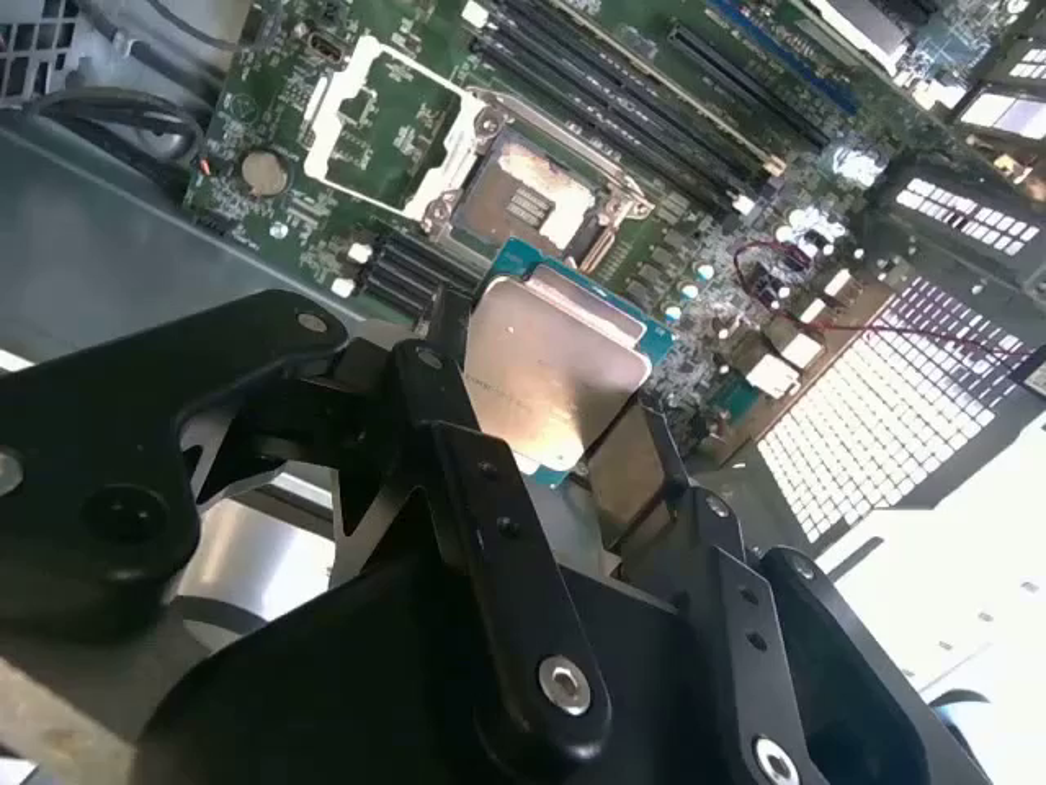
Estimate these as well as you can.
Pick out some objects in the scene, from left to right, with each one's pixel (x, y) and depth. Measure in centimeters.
black cable: [121, 116]; 30.1 cm
black cable: [129, 102]; 29.9 cm
black cable: [172, 179]; 31.7 cm
black cable: [206, 87]; 29.8 cm
black RAM slot: [412, 252]; 31.9 cm
metal CPU socket: [518, 192]; 30.6 cm
green motherboard: [638, 146]; 29.7 cm
black RAM slot: [639, 89]; 28.5 cm
black RAM slot: [656, 134]; 29.3 cm
black RAM slot: [710, 61]; 27.9 cm

